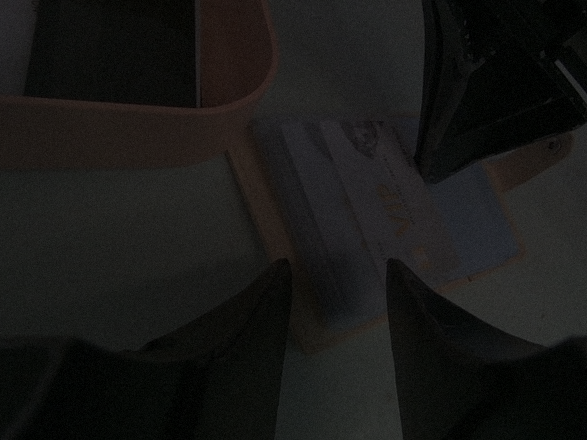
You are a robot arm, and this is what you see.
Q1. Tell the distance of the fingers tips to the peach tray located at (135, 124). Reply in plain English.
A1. Close to 8 cm.

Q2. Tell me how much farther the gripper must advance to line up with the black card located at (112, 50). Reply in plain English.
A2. That'd be 6 cm.

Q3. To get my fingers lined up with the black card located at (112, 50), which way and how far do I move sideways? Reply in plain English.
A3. Maybe 9 cm left.

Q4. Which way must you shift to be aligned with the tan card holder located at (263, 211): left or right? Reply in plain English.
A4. Left.

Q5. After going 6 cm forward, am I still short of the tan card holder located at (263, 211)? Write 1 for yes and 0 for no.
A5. 0

